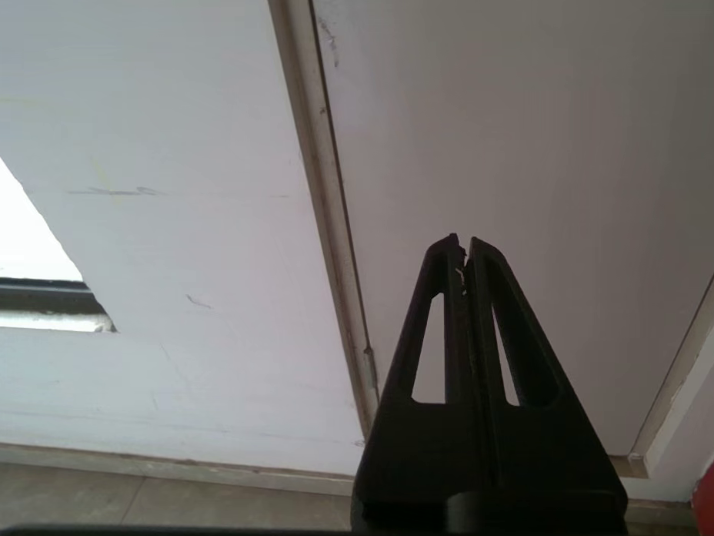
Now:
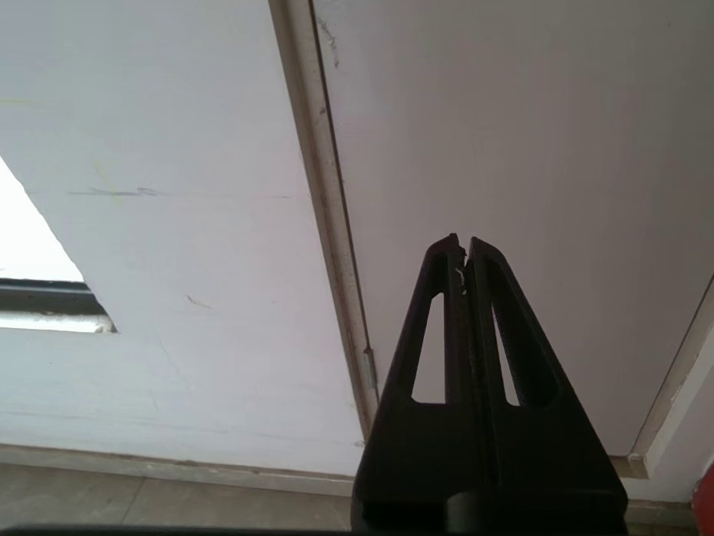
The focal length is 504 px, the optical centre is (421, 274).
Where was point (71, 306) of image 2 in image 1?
[70, 305]
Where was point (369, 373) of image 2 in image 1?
[369, 372]
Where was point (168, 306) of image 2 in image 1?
[168, 306]
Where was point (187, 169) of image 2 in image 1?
[186, 168]
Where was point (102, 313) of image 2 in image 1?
[102, 312]
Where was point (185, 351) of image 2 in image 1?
[184, 351]
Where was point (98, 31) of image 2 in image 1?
[96, 30]
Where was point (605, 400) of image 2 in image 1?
[606, 400]
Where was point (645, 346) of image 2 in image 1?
[646, 346]
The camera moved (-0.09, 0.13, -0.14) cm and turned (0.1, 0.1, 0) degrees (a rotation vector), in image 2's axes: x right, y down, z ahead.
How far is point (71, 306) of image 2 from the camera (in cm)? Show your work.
Match in image 1: (70, 305)
Lens distortion: small
Corrected for the turn = (70, 305) rotated by (-0.1, -0.1, 0) degrees = (69, 306)
Shift in x = 69 - 71 = -2 px, too small to triangulate
Estimated depth ~ 88.7 cm
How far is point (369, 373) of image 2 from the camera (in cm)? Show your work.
Match in image 1: (369, 372)
Lens distortion: small
Corrected for the turn = (369, 372) rotated by (-0.1, -0.1, 0) degrees = (368, 373)
Shift in x = 368 - 369 = -1 px, too small to triangulate
Estimated depth ~ 90.4 cm
